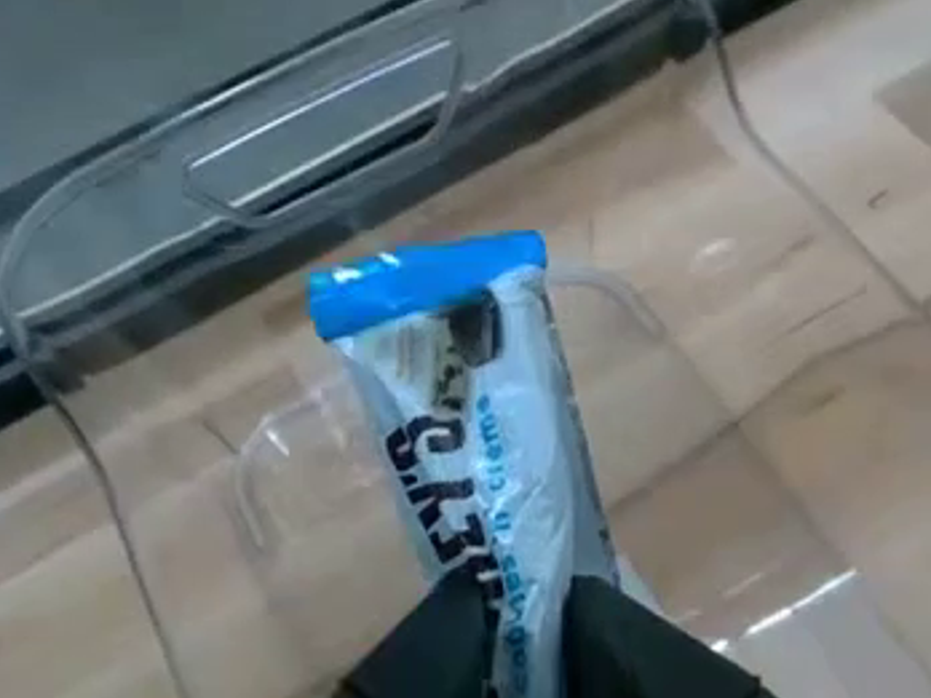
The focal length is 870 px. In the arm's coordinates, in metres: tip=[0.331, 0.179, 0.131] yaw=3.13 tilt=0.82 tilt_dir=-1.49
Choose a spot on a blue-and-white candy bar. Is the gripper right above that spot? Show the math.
Blue-and-white candy bar: pixel (480, 429)
Spot straight below the gripper: (526, 613)
Gap right in the picture: about -0.004 m
Gap up in the picture: about 0.018 m
Picture right, in the arm's axes = (cos(yaw), sin(yaw)) = (cos(3.13), sin(3.13)) = (-1.000, 0.012)
Picture up, in the arm's axes = (-sin(yaw), cos(yaw)) = (-0.012, -1.000)
Move = gap right * picture right + gap up * picture up = -0.004 * (-1.000, 0.012) + 0.018 * (-0.012, -1.000) = (0.004, -0.018) m
New position = tip + move = (0.331, 0.179) + (0.004, -0.018) = (0.335, 0.161) m
Distance to move = sqrt(0.004^2 + (-0.018)^2) = 0.018 m
Lined up (within 0.02 m)? 0.018 < 0.02, so yes
